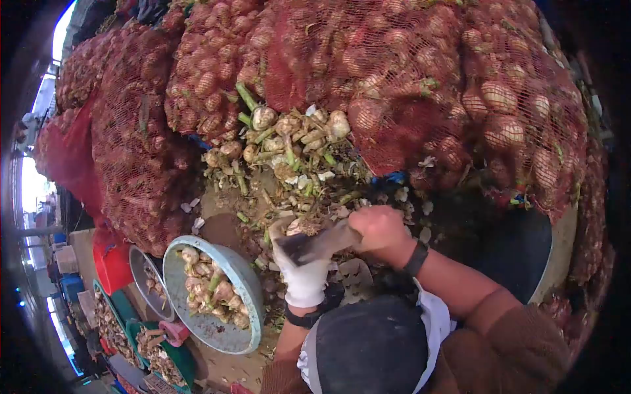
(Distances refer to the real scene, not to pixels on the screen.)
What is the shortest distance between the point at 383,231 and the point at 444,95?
10.23 inches

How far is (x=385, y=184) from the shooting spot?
1.552 feet

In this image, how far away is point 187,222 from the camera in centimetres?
61.4

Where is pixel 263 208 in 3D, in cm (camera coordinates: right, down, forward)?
(-13.8, 2.5, 56.1)

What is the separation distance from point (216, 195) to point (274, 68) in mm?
417

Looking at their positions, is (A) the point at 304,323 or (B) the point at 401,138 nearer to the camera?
(A) the point at 304,323

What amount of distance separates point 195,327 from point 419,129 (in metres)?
0.839

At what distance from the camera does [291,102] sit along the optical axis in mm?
412

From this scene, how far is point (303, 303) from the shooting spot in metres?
0.265

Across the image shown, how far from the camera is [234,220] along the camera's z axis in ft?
1.953

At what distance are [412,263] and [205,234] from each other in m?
0.622

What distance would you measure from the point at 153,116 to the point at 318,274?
1.691ft

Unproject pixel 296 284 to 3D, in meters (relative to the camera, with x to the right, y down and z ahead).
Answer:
(-0.023, 0.122, 0.269)

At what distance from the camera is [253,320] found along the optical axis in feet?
1.297

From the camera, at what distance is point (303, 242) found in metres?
0.260

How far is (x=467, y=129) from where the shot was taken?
24.3cm

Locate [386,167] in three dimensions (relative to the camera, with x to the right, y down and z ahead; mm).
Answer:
(154, -66, 398)

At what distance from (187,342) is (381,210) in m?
1.113

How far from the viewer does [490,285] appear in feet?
0.643
